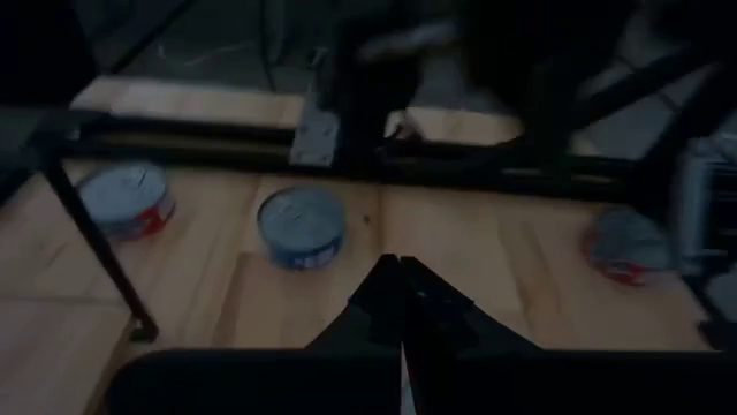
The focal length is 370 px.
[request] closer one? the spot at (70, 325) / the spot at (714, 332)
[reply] The spot at (70, 325) is closer to the camera.
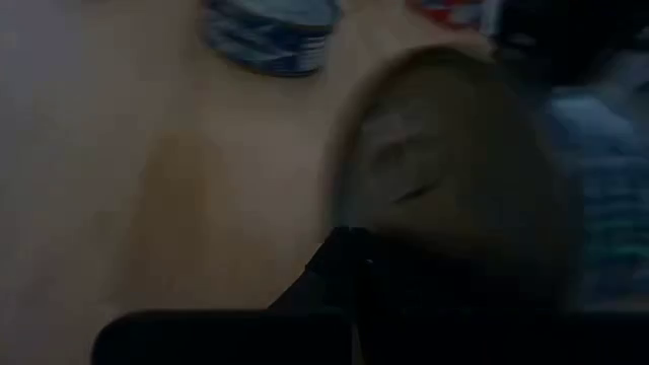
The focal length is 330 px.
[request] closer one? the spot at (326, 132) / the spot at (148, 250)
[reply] The spot at (148, 250) is closer to the camera.
